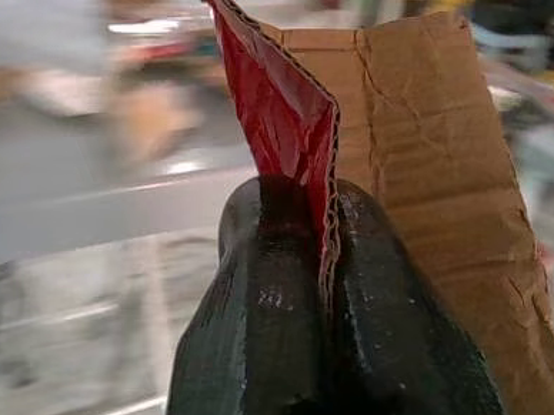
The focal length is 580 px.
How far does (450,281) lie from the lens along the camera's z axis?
0.12 meters

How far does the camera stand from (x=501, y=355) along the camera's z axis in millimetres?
105

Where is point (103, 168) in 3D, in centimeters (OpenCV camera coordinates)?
(-10.8, -2.4, 35.7)

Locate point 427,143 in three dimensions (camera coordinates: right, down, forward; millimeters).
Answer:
(34, -15, 132)

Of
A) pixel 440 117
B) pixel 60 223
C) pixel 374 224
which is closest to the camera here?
pixel 374 224

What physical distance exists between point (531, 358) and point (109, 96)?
1.194ft

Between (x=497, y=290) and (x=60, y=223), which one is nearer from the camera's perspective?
(x=497, y=290)

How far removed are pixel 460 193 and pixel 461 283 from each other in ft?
0.07

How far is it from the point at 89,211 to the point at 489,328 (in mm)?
275

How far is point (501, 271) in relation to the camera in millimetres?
114

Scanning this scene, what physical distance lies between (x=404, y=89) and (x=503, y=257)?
0.05 metres

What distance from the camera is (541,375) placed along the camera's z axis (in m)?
0.10

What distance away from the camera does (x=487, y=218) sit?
12.1 cm

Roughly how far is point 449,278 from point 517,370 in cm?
2.1

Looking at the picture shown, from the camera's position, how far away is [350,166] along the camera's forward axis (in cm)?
13.3

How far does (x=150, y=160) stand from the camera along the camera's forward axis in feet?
1.20

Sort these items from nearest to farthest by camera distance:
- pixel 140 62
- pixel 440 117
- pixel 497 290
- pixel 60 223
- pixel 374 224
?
pixel 374 224 → pixel 497 290 → pixel 440 117 → pixel 60 223 → pixel 140 62

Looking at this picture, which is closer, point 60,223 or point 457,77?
point 457,77

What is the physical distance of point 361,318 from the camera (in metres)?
0.06

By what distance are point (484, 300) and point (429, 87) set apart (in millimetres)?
53

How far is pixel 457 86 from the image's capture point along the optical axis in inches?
5.41

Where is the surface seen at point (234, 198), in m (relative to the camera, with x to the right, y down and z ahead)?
(-0.008, -0.002, 0.104)

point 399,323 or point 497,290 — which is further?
point 497,290
